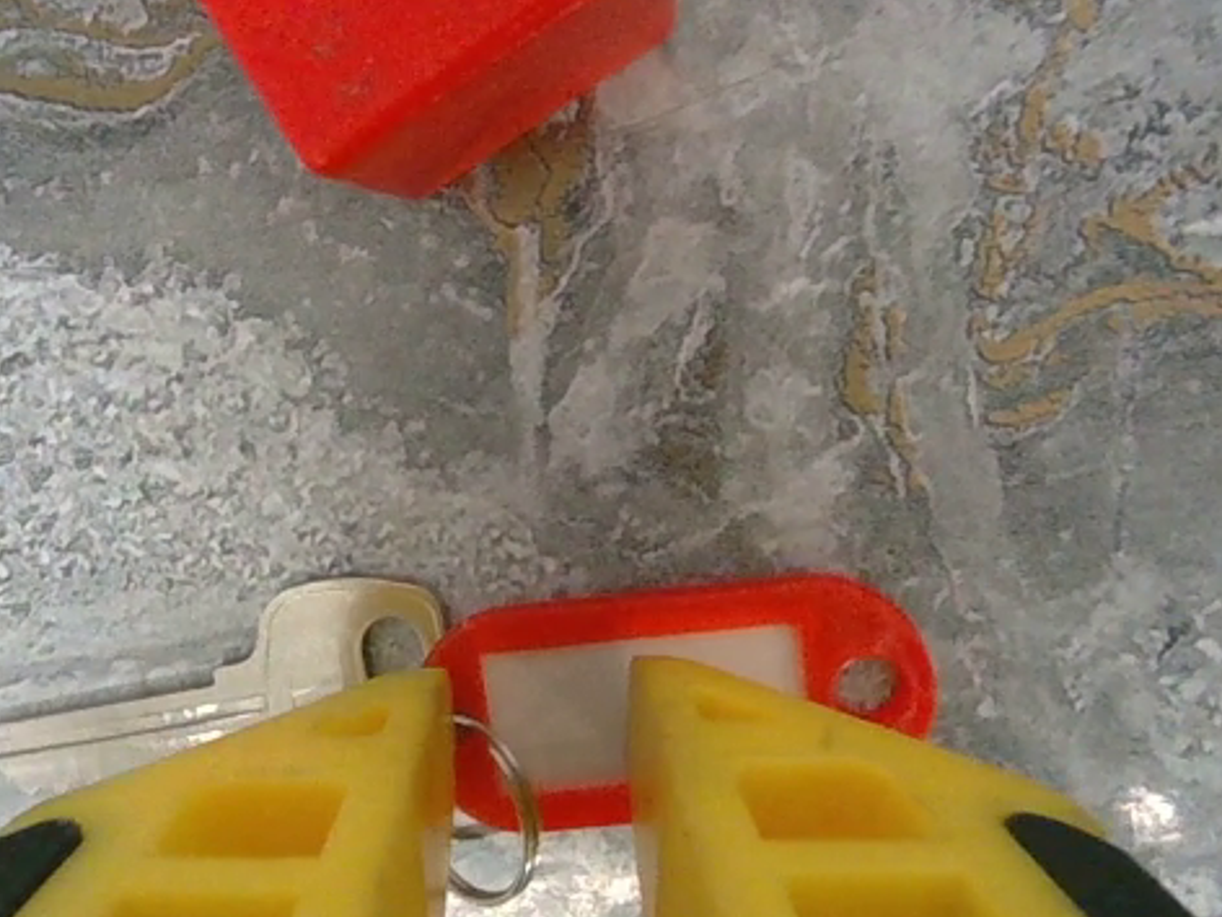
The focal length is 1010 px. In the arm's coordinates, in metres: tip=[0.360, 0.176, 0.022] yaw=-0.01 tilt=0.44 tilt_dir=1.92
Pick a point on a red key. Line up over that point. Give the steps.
Red key: pixel (581, 690)
Going straight down, the gripper lands at: (544, 708)
Gap right in the picture ~ 0.004 m
Gap up in the picture ~ 0.001 m
Picture right, in the arm's axes = (cos(yaw), sin(yaw)) = (cos(-0.01), sin(-0.01)) = (1.000, -0.010)
Picture up, in the arm's axes = (-sin(yaw), cos(yaw)) = (0.010, 1.000)
Move = gap right * picture right + gap up * picture up = 0.004 * (1.000, -0.010) + 0.001 * (0.010, 1.000) = (0.004, 0.001) m
New position = tip + move = (0.360, 0.176) + (0.004, 0.001) = (0.364, 0.177) m
Distance to move = sqrt(0.004**2 + 0.001**2) = 0.004 m
Already lined up (within 0.02 m)? 0.004 < 0.02, so yes
